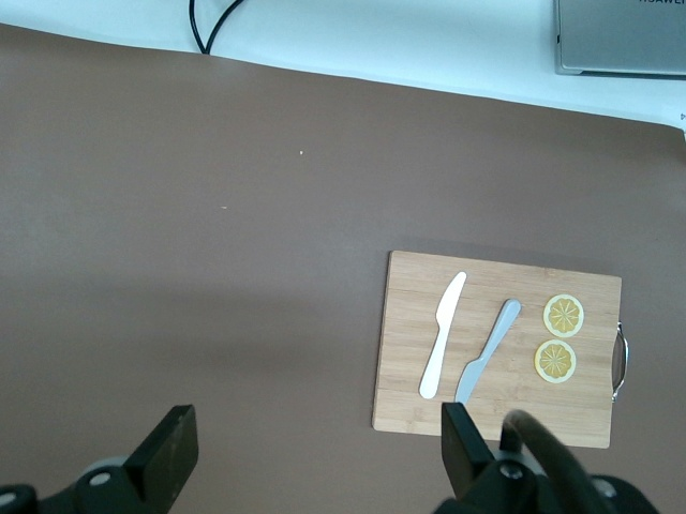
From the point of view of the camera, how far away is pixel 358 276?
1.832 ft

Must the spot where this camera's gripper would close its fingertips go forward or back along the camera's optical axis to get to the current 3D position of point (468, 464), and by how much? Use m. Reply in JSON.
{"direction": "back", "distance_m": 0.050}

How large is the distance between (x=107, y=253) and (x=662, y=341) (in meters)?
0.775

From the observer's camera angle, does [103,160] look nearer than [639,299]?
Yes

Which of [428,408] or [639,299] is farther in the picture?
[639,299]

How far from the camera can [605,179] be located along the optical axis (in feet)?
1.947

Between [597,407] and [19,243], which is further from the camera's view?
[597,407]

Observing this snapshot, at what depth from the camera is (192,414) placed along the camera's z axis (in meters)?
0.149

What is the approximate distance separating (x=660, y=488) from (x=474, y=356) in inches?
13.05

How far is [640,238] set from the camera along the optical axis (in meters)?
0.593

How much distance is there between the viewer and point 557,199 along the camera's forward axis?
586 mm

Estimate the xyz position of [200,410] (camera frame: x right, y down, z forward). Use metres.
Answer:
(-0.187, 0.197, 0.534)

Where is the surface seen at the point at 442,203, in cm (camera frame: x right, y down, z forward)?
(13.3, -7.6, 57.2)

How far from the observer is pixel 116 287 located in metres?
0.533

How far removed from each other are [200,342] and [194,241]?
0.432 ft

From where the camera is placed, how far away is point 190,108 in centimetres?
55.1

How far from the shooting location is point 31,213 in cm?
52.9

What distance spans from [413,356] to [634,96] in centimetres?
50.2

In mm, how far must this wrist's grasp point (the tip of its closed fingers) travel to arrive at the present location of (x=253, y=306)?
397

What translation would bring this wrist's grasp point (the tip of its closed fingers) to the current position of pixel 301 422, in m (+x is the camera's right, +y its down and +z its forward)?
(-0.047, 0.156, 0.380)

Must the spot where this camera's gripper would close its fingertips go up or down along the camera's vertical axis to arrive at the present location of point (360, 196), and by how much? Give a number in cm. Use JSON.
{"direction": "up", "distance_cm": 14.4}

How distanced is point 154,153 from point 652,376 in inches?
29.70

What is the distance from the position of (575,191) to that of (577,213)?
32 mm

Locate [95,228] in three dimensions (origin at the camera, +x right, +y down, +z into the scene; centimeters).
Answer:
(-32.4, -3.9, 53.4)

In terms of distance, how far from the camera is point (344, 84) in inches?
22.45
